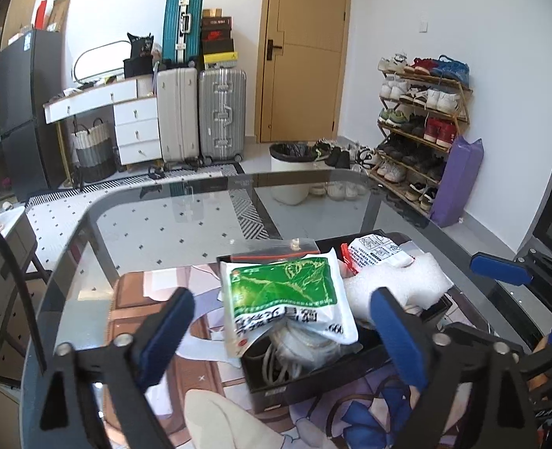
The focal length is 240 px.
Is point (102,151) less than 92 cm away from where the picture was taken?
No.
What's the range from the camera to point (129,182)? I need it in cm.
Around 148.6 cm.
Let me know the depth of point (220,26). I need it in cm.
133.4 cm, roughly.
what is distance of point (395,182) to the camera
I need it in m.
That's 1.635 m.
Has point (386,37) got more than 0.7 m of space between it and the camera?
Yes.
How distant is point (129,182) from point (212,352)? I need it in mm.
They're about 1684 mm apart.
